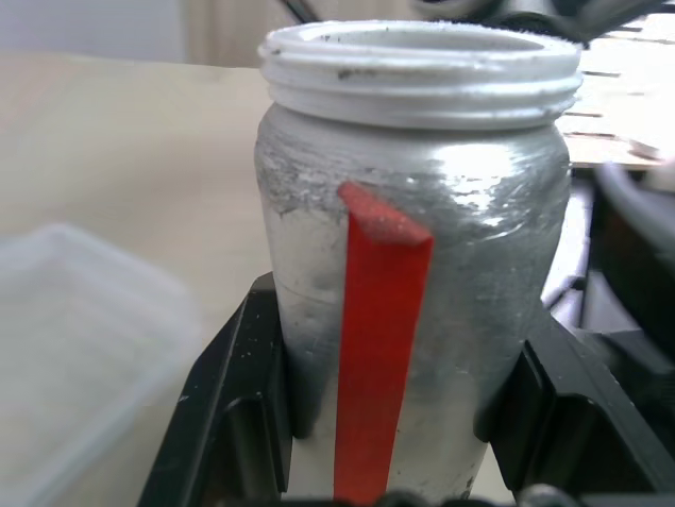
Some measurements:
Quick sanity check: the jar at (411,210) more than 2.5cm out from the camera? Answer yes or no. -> yes
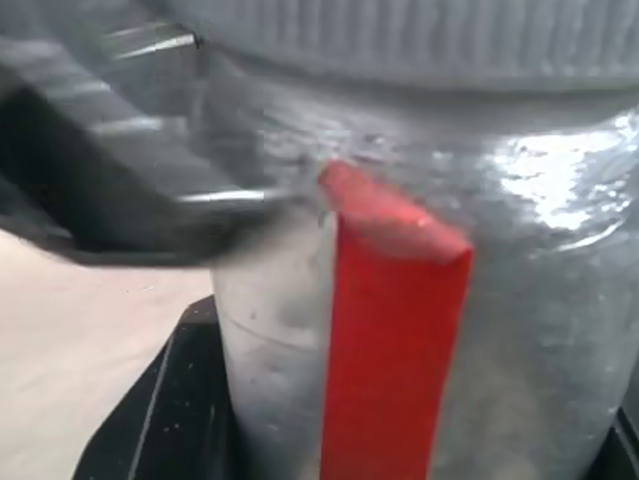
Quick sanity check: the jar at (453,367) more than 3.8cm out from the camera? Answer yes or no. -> yes
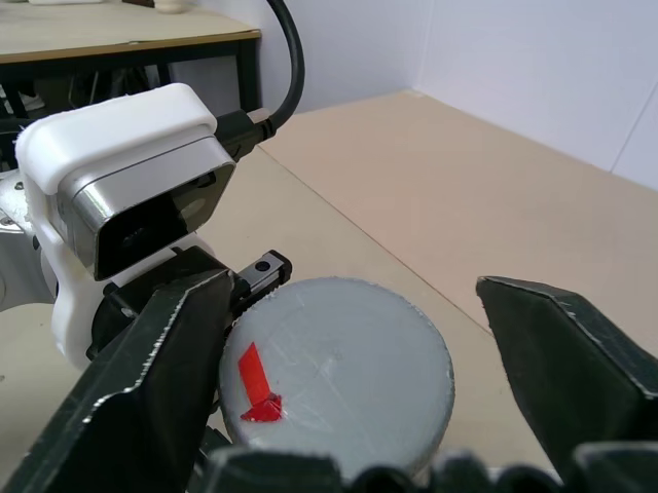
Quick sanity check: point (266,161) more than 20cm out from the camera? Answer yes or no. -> yes
